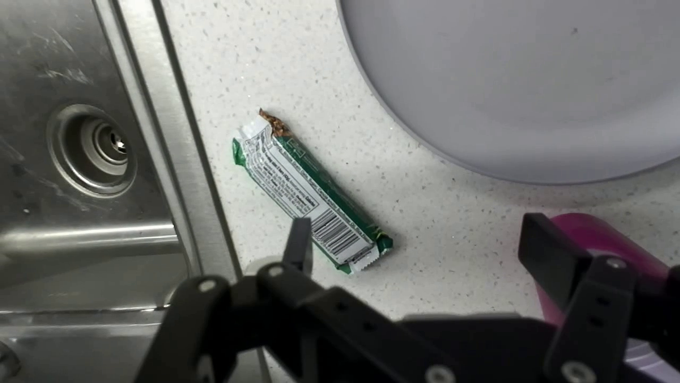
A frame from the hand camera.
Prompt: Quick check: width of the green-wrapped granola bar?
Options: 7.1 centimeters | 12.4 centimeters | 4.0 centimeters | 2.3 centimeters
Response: 4.0 centimeters

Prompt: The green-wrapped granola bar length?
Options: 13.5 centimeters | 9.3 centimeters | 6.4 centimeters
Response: 13.5 centimeters

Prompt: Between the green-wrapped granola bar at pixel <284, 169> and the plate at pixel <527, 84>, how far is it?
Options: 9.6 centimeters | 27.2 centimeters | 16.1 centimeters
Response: 16.1 centimeters

